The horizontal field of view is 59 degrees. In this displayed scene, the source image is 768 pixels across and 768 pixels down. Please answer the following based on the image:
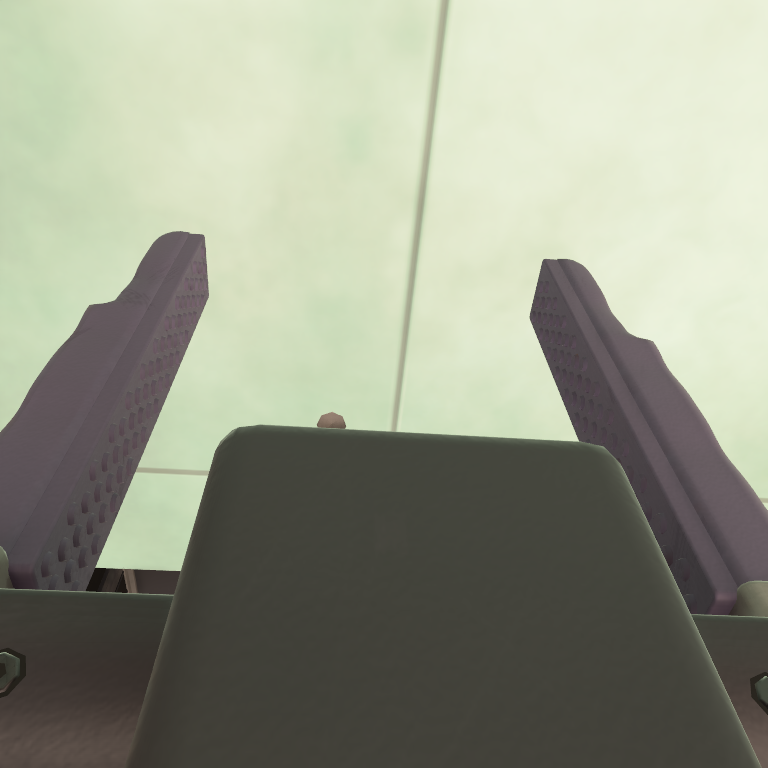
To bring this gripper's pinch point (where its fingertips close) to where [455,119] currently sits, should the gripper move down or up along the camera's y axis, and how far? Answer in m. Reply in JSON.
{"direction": "up", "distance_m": 0.088}

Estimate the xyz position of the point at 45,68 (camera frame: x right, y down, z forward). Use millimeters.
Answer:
(-139, -129, 276)

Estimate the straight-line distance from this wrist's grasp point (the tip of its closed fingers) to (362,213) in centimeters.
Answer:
15.6

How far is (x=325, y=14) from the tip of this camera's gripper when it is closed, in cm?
15.7

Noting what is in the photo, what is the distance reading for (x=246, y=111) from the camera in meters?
0.287

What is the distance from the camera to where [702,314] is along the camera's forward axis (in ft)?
1.141

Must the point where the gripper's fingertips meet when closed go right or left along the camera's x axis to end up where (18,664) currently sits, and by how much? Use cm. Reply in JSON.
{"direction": "left", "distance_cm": 2.8}

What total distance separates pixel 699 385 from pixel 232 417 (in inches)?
10.30

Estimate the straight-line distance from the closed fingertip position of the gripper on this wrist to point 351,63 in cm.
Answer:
15.3

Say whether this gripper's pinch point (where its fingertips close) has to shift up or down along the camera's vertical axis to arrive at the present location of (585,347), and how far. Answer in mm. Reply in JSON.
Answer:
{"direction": "down", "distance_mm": 19}

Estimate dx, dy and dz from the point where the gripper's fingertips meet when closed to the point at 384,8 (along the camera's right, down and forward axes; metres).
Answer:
(0.003, -0.122, 0.099)

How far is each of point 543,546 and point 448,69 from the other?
0.275 metres

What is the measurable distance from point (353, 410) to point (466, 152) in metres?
0.152

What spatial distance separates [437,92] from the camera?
0.284 meters

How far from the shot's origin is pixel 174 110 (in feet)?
0.938

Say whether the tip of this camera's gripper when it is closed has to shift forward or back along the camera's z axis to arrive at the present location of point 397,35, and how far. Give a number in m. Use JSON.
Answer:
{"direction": "forward", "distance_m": 0.105}

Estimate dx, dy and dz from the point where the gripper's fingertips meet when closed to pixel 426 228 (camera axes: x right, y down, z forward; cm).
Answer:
(2.3, -4.7, 15.2)

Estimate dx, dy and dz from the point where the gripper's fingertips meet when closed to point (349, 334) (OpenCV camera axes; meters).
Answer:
(-0.015, 0.001, 0.184)

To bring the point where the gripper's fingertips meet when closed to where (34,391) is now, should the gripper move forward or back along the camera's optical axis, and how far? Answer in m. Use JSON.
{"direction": "back", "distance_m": 0.063}

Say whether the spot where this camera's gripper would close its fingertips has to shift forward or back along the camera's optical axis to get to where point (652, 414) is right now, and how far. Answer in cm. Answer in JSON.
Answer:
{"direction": "back", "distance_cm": 5.5}
